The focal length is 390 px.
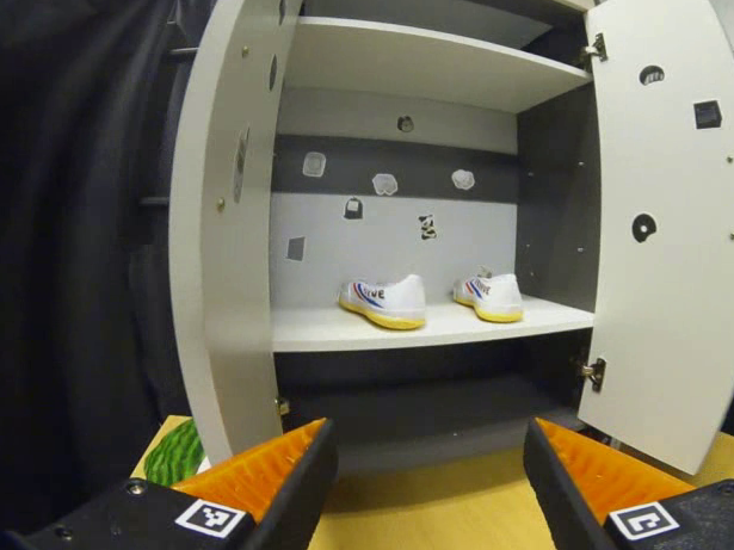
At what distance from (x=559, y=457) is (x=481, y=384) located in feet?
1.944

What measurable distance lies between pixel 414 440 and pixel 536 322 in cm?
24.9

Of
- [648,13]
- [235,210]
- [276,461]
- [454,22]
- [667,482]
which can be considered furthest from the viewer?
[454,22]

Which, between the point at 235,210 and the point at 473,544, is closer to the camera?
the point at 235,210

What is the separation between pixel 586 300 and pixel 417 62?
0.502 metres

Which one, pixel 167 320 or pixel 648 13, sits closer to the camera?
pixel 648 13

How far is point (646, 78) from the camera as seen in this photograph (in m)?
0.348

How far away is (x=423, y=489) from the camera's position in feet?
1.601

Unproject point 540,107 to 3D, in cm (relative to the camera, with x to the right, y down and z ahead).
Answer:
(32.2, -36.8, 61.3)

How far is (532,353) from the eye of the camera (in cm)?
65.9

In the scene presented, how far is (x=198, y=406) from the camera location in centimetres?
15.4

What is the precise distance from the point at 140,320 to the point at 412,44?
838mm

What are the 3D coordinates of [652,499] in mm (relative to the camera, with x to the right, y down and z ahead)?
(74, 74, 65)

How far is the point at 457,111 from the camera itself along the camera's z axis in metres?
0.670

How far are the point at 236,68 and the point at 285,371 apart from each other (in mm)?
591

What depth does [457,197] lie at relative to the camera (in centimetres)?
70.5

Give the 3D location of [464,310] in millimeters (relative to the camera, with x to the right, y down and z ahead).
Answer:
(153, 65, 583)

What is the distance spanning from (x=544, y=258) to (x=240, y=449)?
0.619m

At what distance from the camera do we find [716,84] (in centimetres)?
24.0

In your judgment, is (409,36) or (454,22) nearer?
(409,36)

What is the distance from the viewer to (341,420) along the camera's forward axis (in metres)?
0.530

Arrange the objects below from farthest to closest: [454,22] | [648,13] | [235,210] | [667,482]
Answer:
1. [454,22]
2. [648,13]
3. [235,210]
4. [667,482]

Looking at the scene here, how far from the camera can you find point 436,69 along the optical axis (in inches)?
20.55
